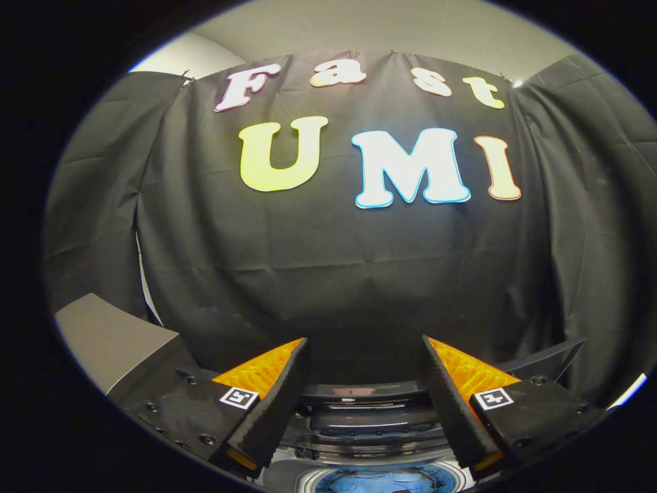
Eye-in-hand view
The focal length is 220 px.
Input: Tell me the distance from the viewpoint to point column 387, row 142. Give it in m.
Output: 0.636 m
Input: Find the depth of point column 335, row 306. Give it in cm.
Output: 67.2 cm
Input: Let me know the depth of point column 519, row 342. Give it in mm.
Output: 602 mm
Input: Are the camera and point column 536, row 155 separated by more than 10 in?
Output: Yes
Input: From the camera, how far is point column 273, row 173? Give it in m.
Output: 0.706 m
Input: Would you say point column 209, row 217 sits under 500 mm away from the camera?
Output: No
